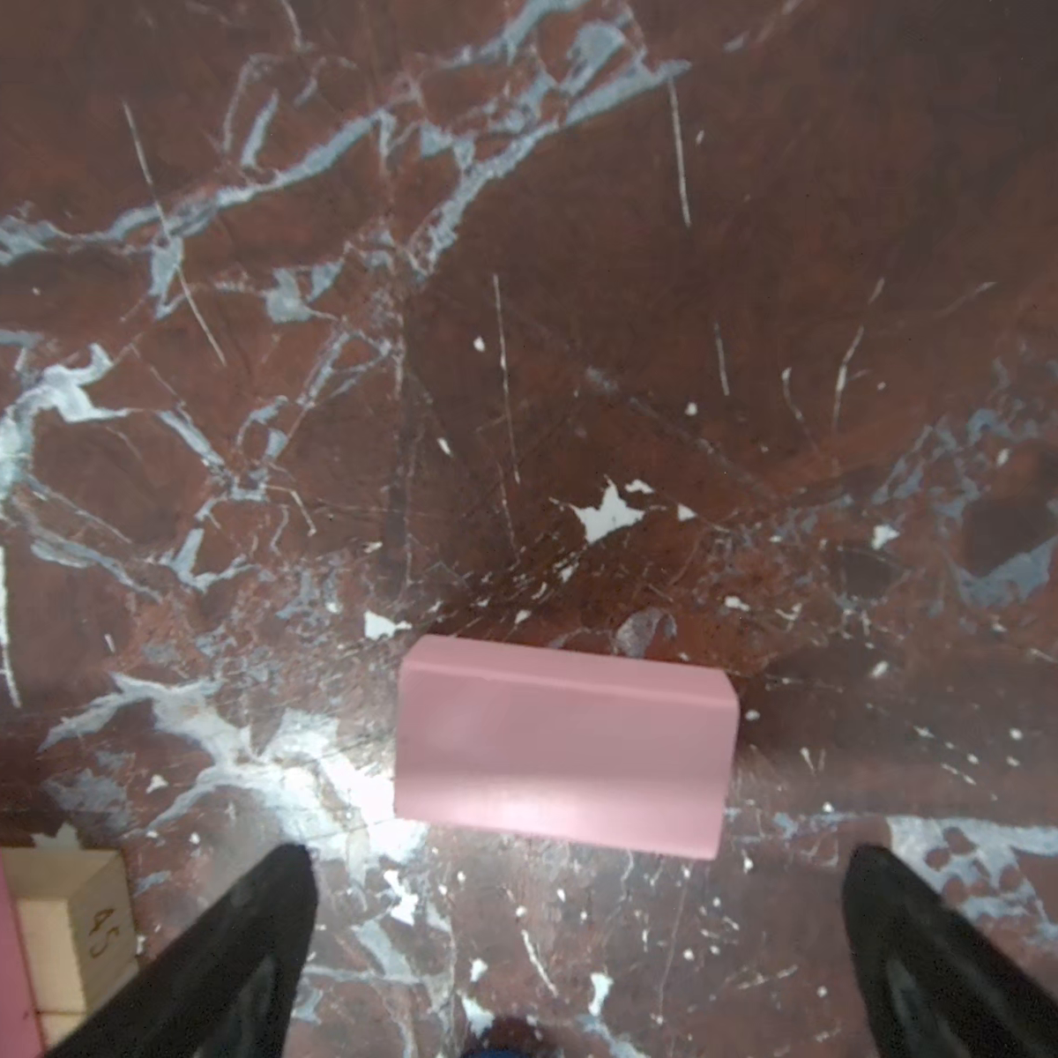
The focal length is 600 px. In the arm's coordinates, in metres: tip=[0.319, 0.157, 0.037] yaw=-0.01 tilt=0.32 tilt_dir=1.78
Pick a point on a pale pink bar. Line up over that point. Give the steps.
Pale pink bar: at (555, 743)
Where the gripper would land: (572, 816)
Gap right in the image ≈ -0.003 m
Gap up in the image ≈ 0.013 m
Image right, in the arm's axes = (cos(yaw), sin(yaw)) = (cos(-0.01), sin(-0.01)) = (1.000, -0.010)
Image up, in the arm's axes = (-sin(yaw), cos(yaw)) = (0.010, 1.000)
Move = gap right * image right + gap up * image up = -0.003 * (1.000, -0.010) + 0.013 * (0.010, 1.000) = (-0.003, 0.013) m
New position = tip + move = (0.319, 0.157) + (-0.003, 0.013) = (0.316, 0.170) m
Length of the move = sqrt((-0.003)^2 + 0.013^2) = 0.013 m
Lined up before the move (within 0.02 m)? 0.013 < 0.02, so yes
